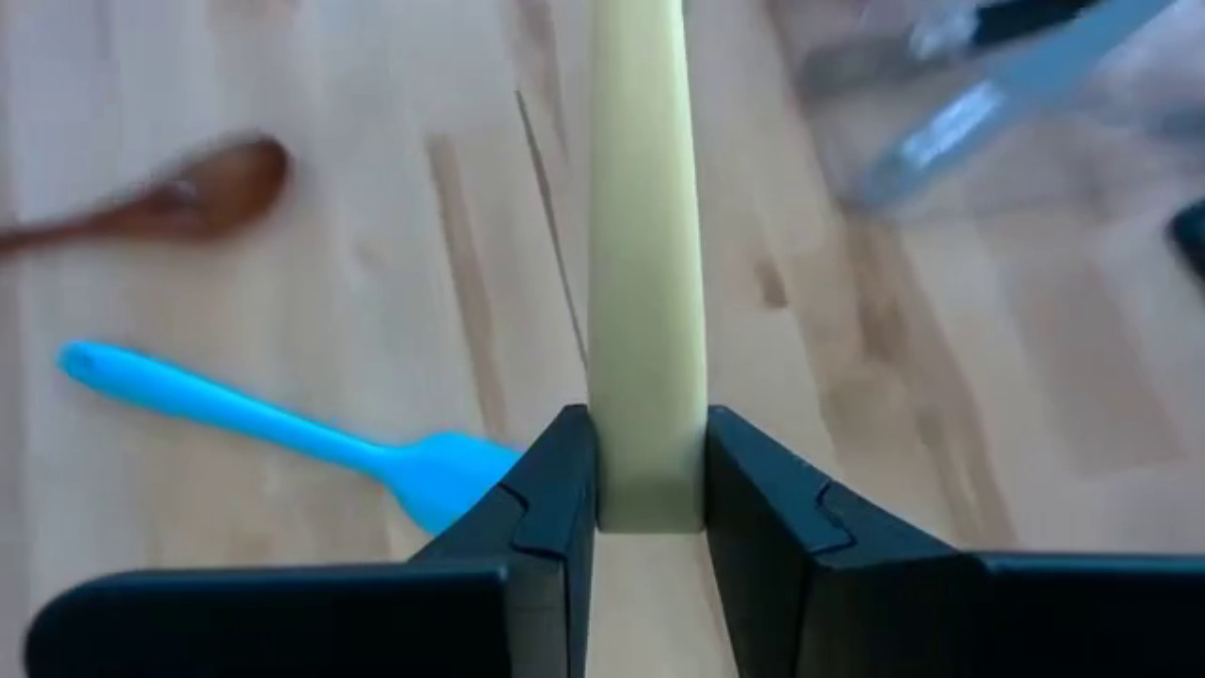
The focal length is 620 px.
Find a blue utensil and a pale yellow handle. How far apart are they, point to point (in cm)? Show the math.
Blue utensil: at (441, 471), depth: about 23.2 cm
Pale yellow handle: at (646, 266), depth: about 9.8 cm
Difference in the image plane: about 9.2 cm
Depth difference = 23.2 - 9.8 = 13.4 cm
Straight-line distance = sqrt(difference in the image plane^2 + depth difference^2) = sqrt(9.2^2 + 13.4^2) = 16.3 cm
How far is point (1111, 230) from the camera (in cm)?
25.5
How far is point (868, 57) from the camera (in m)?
0.26
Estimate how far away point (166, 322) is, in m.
0.25
